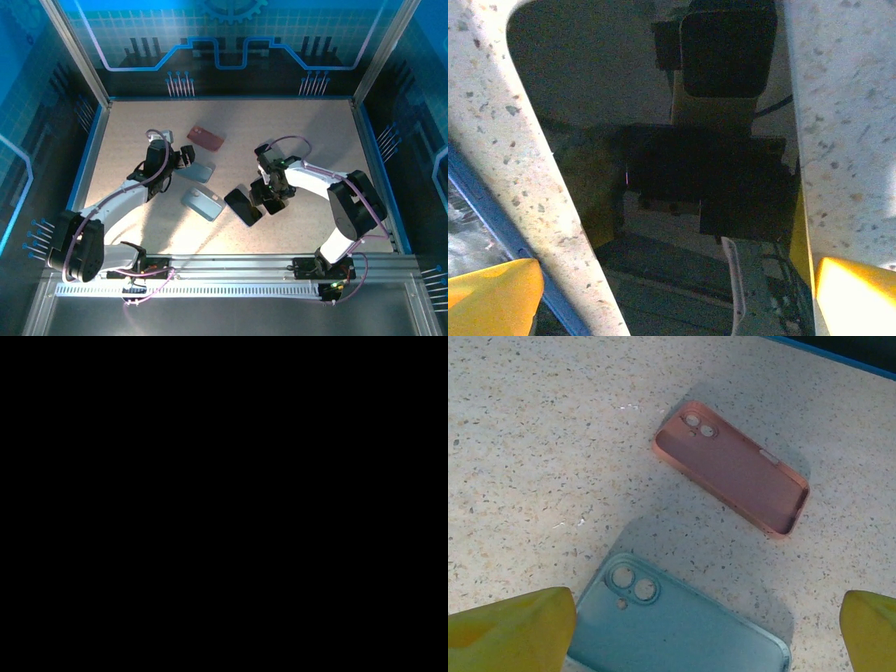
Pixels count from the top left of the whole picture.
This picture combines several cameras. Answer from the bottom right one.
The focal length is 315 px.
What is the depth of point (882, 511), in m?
0.342
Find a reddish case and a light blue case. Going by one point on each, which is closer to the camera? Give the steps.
Reddish case: pixel (730, 468), depth ~ 29.7 cm
Light blue case: pixel (678, 638), depth ~ 21.6 cm
Comparison: 21.6 < 29.7
Answer: light blue case
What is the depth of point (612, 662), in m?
0.197
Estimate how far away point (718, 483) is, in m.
0.285
